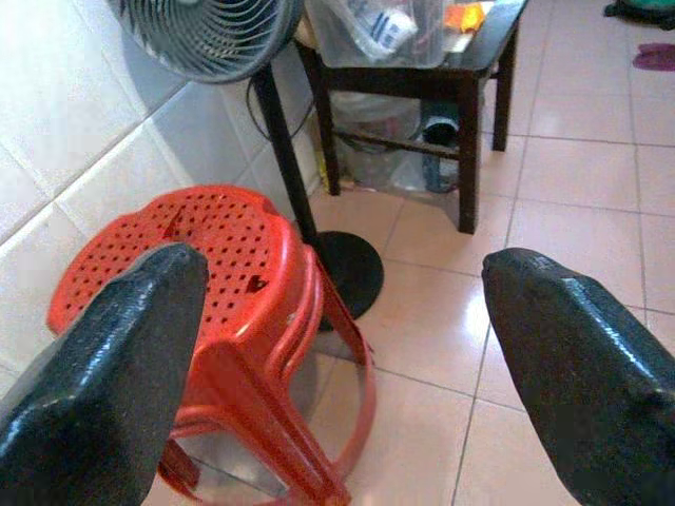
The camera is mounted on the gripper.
[INFO] depth of pixel 485,468: 707 mm
[INFO] pixel 555,443 distance from lens: 78 mm
[INFO] distance from pixel 497,135 to pixel 353,42: 530 mm
[INFO] pixel 431,249 camera depth: 996 mm
